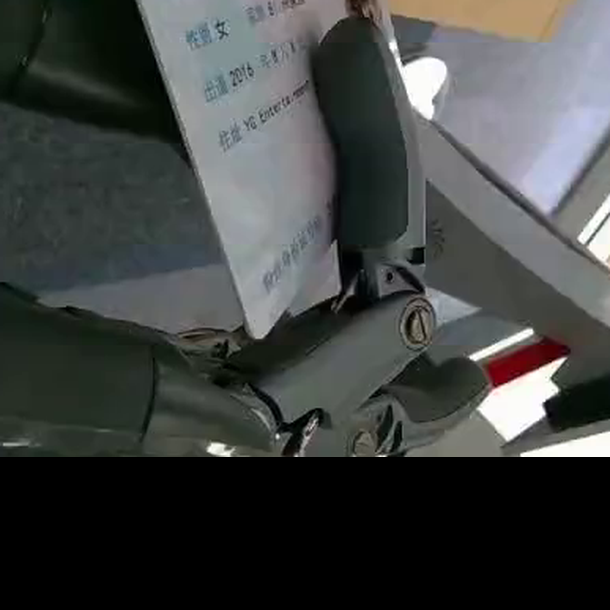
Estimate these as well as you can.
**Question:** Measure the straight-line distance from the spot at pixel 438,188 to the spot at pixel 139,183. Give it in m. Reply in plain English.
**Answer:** Roughly 0.65m.

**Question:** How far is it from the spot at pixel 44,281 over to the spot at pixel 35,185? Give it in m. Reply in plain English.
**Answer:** Estimated: 0.28m.

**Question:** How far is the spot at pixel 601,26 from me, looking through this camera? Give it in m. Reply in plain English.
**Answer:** 2.29m from the camera.

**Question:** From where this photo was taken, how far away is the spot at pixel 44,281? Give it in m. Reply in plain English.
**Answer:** I'd estimate 1.54m.

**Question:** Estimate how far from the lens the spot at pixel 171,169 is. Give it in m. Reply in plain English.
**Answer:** 1.54m, roughly.

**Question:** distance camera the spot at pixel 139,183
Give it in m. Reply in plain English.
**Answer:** 1.51m or so.

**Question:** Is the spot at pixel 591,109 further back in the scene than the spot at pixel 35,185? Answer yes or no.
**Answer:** yes

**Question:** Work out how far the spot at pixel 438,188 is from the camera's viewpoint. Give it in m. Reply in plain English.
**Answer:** Its depth is about 1.33m.

